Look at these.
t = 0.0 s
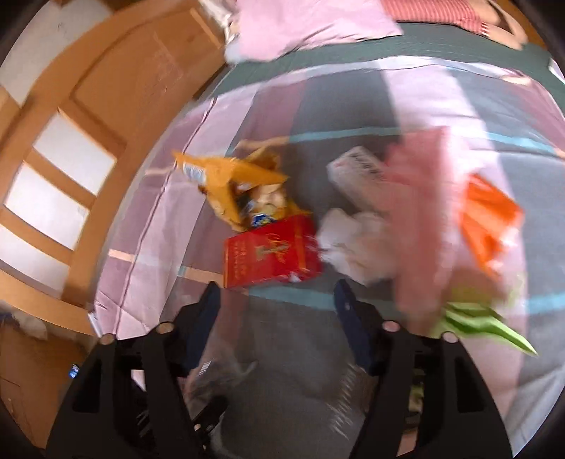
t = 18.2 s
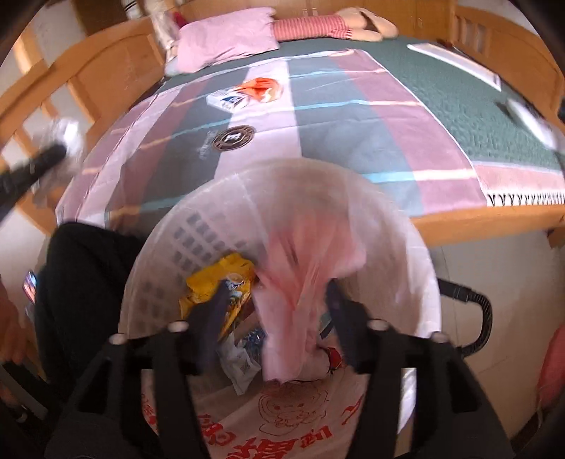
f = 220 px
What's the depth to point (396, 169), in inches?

10.2

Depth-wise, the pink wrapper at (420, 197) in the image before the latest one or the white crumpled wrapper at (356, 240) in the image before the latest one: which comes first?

pink wrapper

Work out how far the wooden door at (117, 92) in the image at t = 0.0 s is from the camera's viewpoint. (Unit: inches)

13.7

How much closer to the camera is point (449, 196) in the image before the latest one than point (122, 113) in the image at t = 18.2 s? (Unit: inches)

21.3

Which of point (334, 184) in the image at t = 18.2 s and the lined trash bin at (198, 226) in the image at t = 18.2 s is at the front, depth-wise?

point (334, 184) in the image at t = 18.2 s

